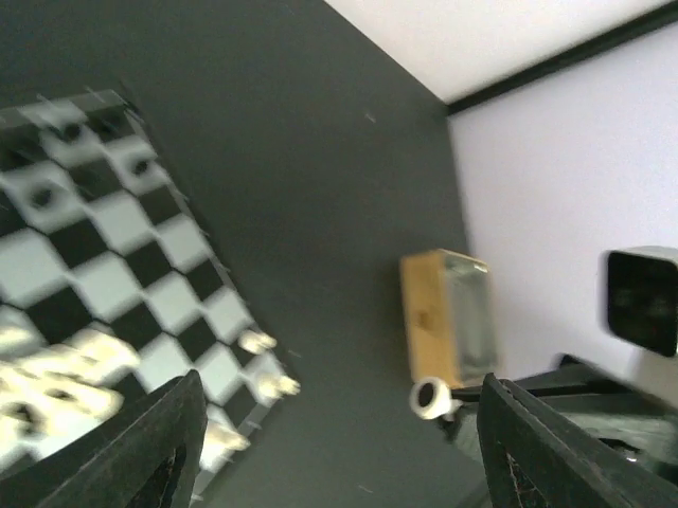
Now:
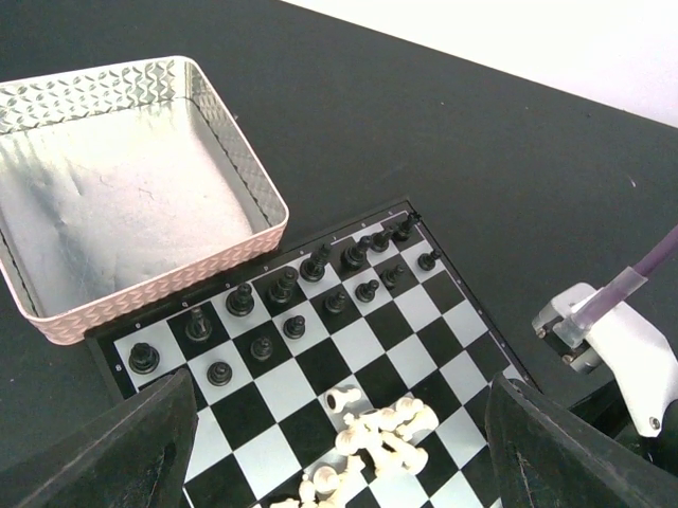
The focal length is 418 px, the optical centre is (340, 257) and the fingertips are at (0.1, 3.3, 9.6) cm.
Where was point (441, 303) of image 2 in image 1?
[152, 216]
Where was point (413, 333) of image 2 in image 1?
[108, 250]
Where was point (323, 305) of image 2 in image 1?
out of view
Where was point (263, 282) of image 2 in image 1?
out of view
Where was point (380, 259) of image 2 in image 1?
[71, 154]
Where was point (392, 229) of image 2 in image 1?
[95, 119]
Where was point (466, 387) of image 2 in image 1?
[175, 314]
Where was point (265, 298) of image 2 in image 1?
out of view
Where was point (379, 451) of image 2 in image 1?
[44, 399]
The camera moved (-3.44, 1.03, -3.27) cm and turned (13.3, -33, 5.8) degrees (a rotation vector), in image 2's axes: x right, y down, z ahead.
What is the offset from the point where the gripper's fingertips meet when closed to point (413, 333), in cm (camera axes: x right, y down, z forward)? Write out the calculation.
Match in image 1: (108, 250)
Lens distortion: small
Without the rotation = (108, 250) rotated by (-13.3, 33, -5.8) degrees = (373, 355)
Shift in x = 373 - 413 = -40 px
Pixels from centre = 373 - 340 = 33 px
Depth = (focal length * move right - pixels from centre * move ahead) / shift = (418 * (-3.44) - 33 * (-3.27)) / (-40) = (-1437.92 - (-107.91)) / (-40) = -1330.01 / (-40) = 33.3 cm
Right of the camera = (x - centre x) * depth / focal length = (413 - 340) * 33.3 / 418 = 5.8 cm
Down from the camera = (y - centre y) * depth / focal length = (333 - 257) * 33.3 / 418 = 6.1 cm
Offset = (right, down, depth) - fingertips = (5.8, 6.1, 33.3) - (0.1, 3.3, 9.6) = (5.7, 2.8, 23.7) cm
Is that point where the fingertips would close? no
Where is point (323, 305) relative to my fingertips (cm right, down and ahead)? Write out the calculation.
Match in image 1: out of view, so can't triangulate
Depth: about 31.3 cm
Right of the camera = (x - centre x) * depth / focal length = (323 - 340) * 31.3 / 418 = -1.3 cm
Down from the camera = (y - centre y) * depth / focal length = (305 - 257) * 31.3 / 418 = 3.6 cm
Offset = (right, down, depth) - fingertips = (-1.3, 3.6, 31.3) - (0.1, 3.3, 9.6) = (-1.4, 0.3, 21.7) cm
Is that point where the fingertips would close? no
